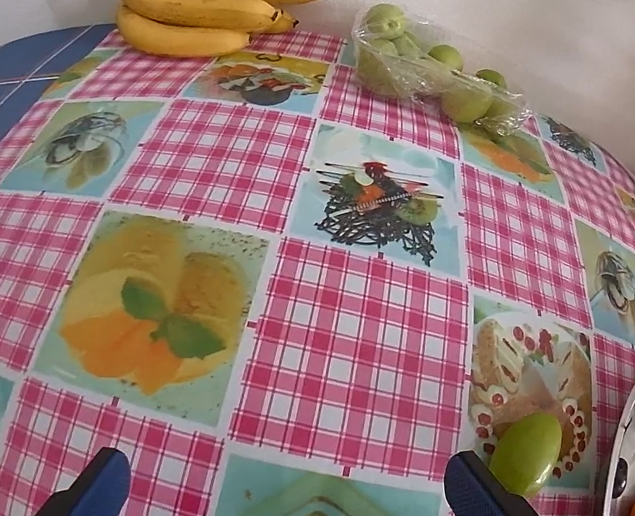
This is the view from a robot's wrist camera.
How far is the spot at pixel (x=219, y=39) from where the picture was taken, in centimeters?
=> ~33.6 cm
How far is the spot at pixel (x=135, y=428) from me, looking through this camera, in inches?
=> ~6.2 in
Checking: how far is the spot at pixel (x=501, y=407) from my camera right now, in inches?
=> ~7.7 in
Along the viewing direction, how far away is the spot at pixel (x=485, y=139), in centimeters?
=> ~34.0 cm
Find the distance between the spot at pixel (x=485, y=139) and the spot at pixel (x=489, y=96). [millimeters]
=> ~53 mm
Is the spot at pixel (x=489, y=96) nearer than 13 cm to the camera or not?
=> no
